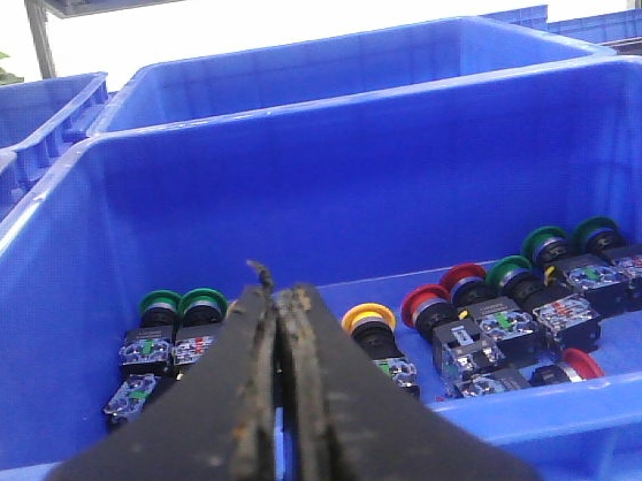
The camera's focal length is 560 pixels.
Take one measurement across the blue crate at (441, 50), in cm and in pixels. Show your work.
Physical size ≈ 42.1 cm
Opposite edges: (112, 101), (546, 34)
Apparent size = √((546 - 112)² + (101 - 34)²) = 439 px
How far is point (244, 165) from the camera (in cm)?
43.0
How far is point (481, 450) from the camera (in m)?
0.06
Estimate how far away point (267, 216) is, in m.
0.45
